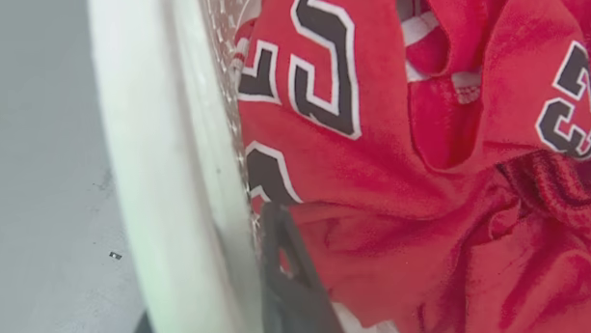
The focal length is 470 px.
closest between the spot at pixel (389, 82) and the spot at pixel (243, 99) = the spot at pixel (389, 82)
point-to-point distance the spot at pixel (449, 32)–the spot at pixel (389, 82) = 2.8 cm
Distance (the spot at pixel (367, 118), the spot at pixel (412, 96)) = 1.8 cm
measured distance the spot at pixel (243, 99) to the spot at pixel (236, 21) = 3.6 cm
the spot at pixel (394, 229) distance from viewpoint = 19.8 cm
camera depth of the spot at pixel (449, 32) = 17.2 cm
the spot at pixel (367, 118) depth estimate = 17.4 cm
